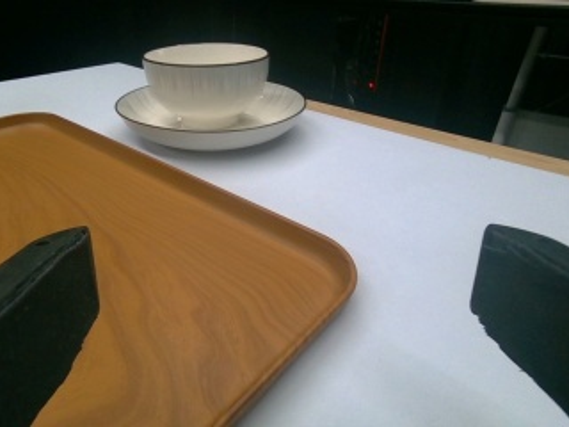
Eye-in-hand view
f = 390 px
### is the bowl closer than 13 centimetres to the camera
no

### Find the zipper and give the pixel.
not in this picture

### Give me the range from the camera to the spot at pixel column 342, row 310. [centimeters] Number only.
18.6

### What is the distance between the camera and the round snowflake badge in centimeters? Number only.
not in view

